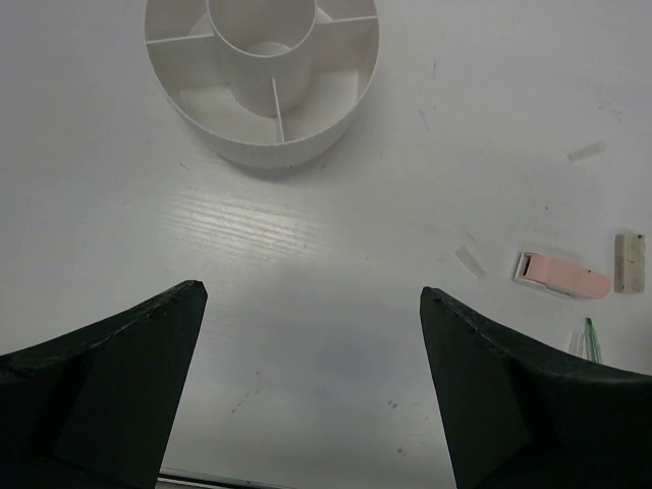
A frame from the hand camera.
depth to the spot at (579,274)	12.8 in
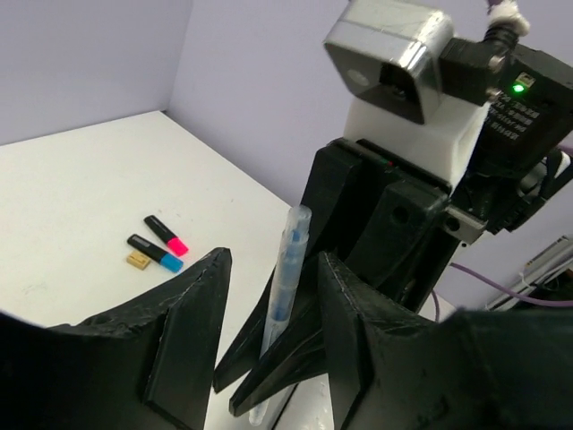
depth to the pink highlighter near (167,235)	26.0 in
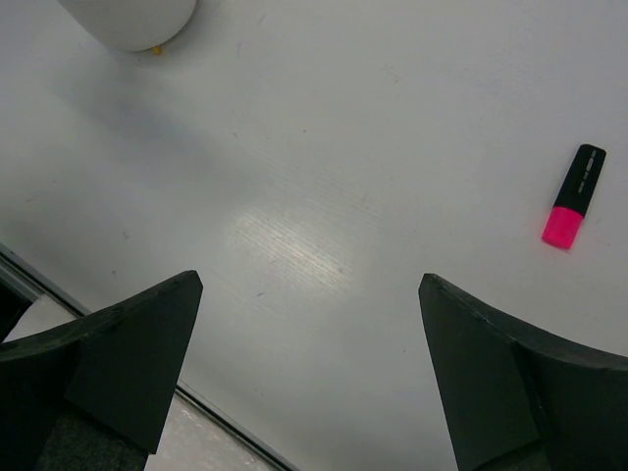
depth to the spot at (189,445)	13.6 in
